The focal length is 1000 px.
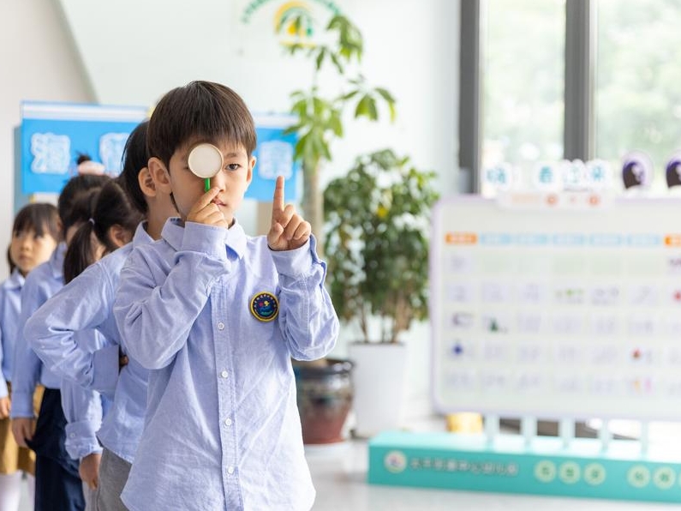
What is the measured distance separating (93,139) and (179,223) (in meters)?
2.93

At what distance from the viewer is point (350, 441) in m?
4.95

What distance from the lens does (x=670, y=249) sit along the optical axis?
378 centimetres

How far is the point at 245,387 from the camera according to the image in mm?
1372

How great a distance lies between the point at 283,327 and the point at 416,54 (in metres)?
4.51

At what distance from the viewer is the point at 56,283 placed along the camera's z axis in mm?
2338

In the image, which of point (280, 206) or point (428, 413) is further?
point (428, 413)

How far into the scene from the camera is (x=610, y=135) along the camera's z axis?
15.7ft

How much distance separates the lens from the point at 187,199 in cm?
137

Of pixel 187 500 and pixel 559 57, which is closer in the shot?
pixel 187 500

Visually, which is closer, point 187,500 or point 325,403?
point 187,500

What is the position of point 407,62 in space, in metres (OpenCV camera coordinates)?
(0.38, -1.09, 5.67)

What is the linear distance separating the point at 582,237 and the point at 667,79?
41.0 inches

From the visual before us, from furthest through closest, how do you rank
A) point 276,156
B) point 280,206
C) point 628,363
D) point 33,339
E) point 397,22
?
point 397,22 → point 276,156 → point 628,363 → point 33,339 → point 280,206

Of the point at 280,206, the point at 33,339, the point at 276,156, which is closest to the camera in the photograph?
the point at 280,206

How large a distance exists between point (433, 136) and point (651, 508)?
271cm

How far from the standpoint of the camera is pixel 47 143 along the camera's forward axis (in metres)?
4.12

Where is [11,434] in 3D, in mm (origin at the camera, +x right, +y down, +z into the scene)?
(-989, 537, 3014)

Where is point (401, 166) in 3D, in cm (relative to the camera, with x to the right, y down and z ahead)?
(30, -44, 503)

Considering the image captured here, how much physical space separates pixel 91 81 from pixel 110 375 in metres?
3.52

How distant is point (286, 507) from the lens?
1380mm

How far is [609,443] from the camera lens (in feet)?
12.9

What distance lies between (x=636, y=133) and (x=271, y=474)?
3.67 m
